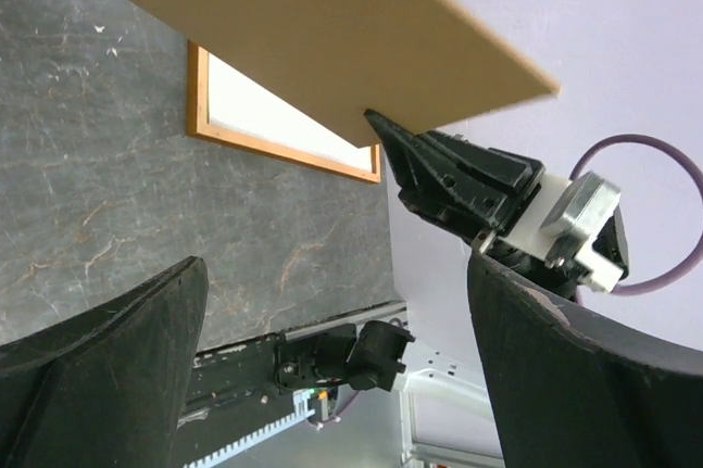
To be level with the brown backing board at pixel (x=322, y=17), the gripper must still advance 17 centimetres.
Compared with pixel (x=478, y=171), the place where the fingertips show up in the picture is lower.
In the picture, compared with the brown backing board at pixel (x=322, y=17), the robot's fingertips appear lower.
